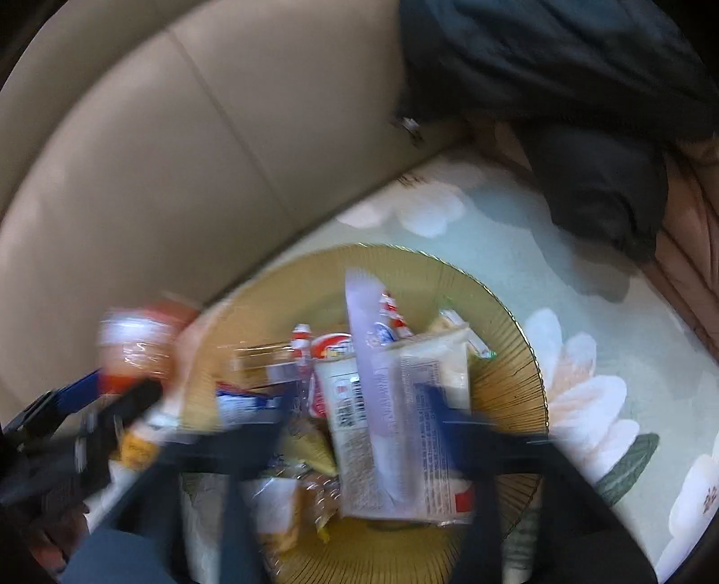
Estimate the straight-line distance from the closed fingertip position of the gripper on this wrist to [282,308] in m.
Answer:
0.106

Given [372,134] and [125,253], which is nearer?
[125,253]

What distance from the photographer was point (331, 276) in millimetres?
205

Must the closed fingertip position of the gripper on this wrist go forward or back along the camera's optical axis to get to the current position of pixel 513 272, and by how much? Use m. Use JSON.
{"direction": "forward", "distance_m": 0.104}

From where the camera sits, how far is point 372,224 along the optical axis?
0.994 ft

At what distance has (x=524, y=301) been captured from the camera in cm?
21.8

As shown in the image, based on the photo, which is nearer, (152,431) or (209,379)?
(209,379)

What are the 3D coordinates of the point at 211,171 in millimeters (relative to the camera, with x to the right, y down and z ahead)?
(-137, -114, 210)

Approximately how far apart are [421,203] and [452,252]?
0.079 m

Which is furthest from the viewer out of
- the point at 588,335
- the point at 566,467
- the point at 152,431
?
the point at 152,431

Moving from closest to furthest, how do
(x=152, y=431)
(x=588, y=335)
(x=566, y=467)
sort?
(x=566, y=467) → (x=588, y=335) → (x=152, y=431)

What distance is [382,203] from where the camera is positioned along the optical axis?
0.315m

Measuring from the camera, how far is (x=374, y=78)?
222 millimetres

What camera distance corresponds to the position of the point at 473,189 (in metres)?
0.295

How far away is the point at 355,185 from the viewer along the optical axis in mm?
307

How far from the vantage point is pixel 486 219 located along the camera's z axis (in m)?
0.269

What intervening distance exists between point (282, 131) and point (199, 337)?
0.241 metres

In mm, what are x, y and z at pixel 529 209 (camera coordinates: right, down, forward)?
(191, -98, 262)

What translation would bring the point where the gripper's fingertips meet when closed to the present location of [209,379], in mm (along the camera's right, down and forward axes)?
(-128, 33, 70)

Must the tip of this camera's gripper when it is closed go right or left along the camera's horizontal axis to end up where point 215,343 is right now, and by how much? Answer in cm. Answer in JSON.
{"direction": "left", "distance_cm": 12.0}

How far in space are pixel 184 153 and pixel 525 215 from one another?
13.74 inches

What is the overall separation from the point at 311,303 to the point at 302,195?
13.4cm

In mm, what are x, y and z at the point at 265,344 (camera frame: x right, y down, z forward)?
(-78, 40, 214)

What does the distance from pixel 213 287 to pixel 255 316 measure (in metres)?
0.120

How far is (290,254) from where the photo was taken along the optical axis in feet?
1.024

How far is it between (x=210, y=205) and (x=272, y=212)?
67 mm

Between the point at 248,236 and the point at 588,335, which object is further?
the point at 248,236
